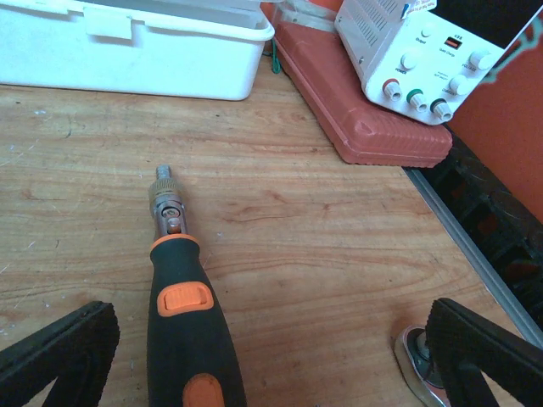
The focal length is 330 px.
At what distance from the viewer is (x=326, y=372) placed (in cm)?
17.0

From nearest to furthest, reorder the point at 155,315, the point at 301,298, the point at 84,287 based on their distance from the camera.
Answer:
the point at 155,315 < the point at 84,287 < the point at 301,298

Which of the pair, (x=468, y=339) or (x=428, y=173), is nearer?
(x=468, y=339)

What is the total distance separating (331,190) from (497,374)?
21.1 cm

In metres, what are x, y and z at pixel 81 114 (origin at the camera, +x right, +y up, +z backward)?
(-0.149, 0.070, -0.261)

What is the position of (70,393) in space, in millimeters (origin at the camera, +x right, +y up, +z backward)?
(-49, -47, -80)

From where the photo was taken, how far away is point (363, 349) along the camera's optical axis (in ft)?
0.601

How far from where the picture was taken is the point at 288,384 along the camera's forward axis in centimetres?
16.1

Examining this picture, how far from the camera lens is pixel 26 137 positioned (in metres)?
0.230

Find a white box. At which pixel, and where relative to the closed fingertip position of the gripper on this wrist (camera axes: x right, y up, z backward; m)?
(127,42), offset (-0.112, 0.158, -0.161)

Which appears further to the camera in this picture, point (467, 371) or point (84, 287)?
point (84, 287)

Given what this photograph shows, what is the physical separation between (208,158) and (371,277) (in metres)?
0.151

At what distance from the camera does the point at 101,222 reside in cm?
19.8

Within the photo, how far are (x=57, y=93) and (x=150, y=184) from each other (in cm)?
12.9

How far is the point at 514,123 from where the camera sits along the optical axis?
1.024ft

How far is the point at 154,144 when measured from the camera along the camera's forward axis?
0.257 metres

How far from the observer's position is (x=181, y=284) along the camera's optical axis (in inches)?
5.89

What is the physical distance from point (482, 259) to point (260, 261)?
7.98 inches
